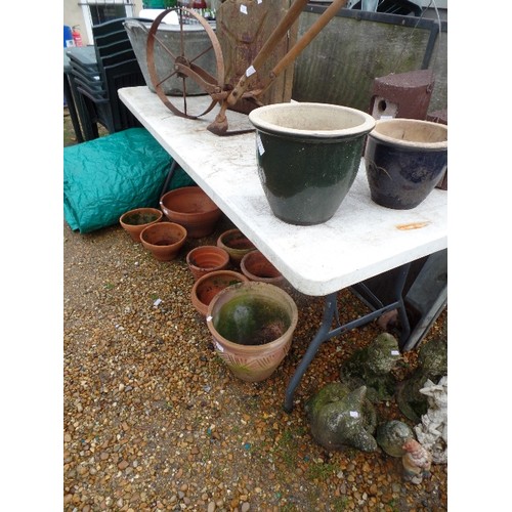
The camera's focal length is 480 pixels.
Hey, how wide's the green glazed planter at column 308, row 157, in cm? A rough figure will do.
Approximately 32 centimetres
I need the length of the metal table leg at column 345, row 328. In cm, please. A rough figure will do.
Approximately 57 centimetres
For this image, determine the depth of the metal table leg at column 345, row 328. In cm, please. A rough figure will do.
Approximately 158 centimetres
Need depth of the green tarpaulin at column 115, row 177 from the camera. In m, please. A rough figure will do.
Approximately 2.51 metres
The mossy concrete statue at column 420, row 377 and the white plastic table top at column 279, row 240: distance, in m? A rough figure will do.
Approximately 0.80 metres
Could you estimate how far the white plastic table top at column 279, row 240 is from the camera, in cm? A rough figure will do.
Approximately 125 centimetres
